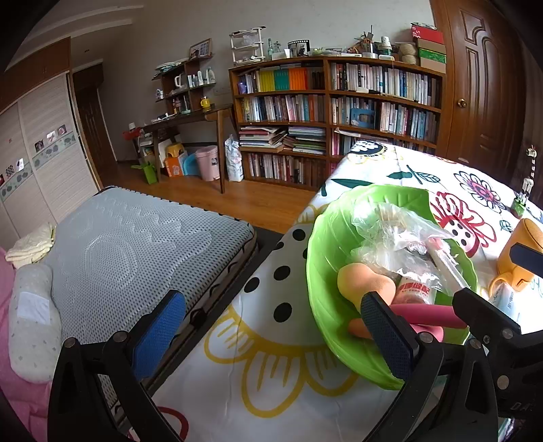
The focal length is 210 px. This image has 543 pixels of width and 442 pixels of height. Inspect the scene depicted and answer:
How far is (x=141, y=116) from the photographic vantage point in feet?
7.577

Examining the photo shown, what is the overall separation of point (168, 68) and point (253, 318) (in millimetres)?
2533

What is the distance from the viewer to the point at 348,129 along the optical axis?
1265mm

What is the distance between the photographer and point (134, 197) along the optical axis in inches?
45.13

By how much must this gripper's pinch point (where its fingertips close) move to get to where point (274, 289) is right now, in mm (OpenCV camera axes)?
(2, 23, 69)

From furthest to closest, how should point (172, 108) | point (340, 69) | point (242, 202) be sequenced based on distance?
point (172, 108), point (242, 202), point (340, 69)

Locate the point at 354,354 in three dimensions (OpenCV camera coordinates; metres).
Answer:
(0.058, 0.087, 0.120)

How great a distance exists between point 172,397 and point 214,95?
7.407 feet

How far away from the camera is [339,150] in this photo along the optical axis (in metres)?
1.410

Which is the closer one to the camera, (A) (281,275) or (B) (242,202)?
(A) (281,275)

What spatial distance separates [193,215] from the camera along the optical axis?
0.886m

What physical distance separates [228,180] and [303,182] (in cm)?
75.4

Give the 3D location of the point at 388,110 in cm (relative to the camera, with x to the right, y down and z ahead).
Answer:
(76.5, -79.1, 105.5)

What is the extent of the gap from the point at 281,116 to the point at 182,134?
1491mm

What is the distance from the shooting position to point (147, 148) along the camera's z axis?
7.436 feet

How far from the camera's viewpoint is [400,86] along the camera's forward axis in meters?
0.915

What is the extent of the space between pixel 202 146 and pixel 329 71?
1.657m

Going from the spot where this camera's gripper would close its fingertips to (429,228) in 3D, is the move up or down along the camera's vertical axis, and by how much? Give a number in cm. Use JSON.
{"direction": "up", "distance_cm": 3.7}

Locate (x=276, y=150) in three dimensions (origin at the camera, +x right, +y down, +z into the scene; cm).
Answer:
(3.2, -63.8, 159.3)

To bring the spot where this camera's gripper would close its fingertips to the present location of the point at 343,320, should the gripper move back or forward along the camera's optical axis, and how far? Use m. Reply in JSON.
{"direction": "forward", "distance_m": 0.023}

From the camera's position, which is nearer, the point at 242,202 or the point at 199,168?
the point at 242,202

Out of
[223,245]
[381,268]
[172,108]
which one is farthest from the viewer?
[172,108]

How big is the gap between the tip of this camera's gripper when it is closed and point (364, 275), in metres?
0.080

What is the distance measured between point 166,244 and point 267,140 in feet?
3.985

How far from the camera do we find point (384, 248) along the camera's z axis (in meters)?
0.161

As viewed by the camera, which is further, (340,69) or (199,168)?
(199,168)

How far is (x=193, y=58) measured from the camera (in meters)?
1.403
